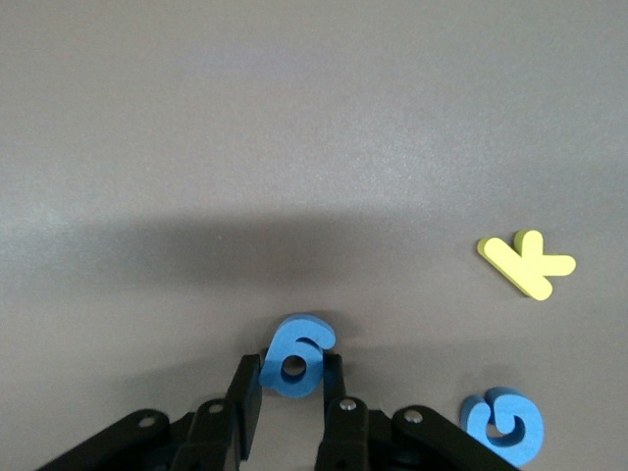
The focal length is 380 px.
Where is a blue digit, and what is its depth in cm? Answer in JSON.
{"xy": [301, 336], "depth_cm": 14.7}
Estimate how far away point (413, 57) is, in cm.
15.2
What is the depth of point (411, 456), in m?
0.102
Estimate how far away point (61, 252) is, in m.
0.158
